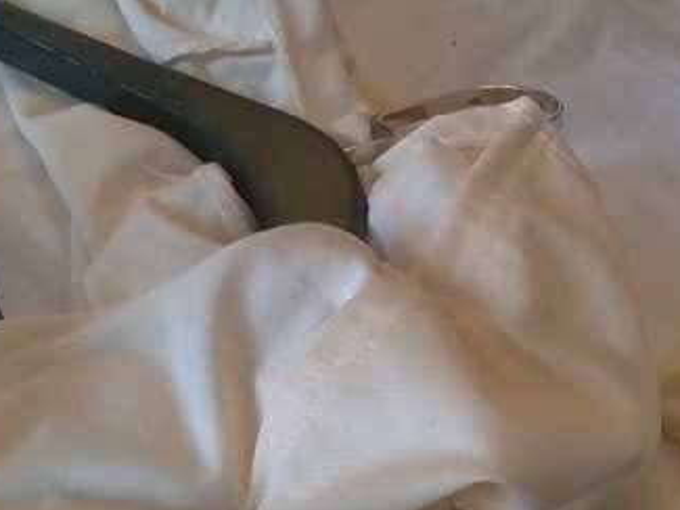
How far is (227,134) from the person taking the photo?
0.318 m

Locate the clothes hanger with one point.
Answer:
[132,86]

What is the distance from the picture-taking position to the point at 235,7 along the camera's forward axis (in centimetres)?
38.3

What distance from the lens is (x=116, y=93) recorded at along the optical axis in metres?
0.341

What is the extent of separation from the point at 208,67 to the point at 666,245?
0.207 metres

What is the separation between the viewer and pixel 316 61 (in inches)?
14.27

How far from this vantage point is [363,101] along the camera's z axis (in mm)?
356

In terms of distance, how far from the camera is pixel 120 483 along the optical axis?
0.209 metres

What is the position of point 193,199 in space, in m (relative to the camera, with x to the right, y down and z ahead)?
(-0.051, -0.019, 0.300)

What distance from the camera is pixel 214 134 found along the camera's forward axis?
0.320 m

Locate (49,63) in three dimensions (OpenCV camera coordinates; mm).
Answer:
(-118, -77, 354)

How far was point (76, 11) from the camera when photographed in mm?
400
